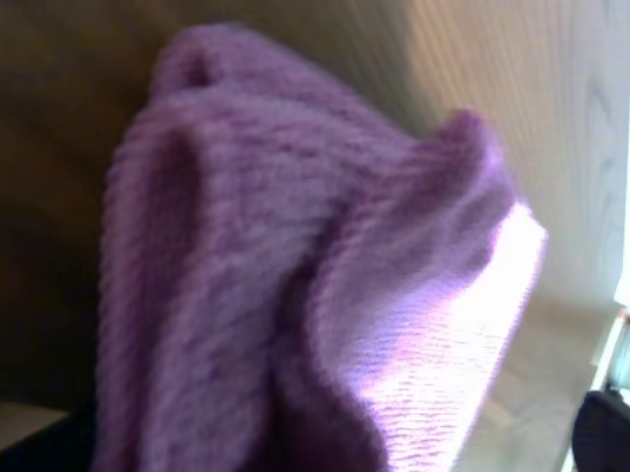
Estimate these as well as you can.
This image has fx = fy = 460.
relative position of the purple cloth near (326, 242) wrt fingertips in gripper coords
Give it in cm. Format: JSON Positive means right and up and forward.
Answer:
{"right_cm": -0.5, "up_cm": 3.0, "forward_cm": 2.0}
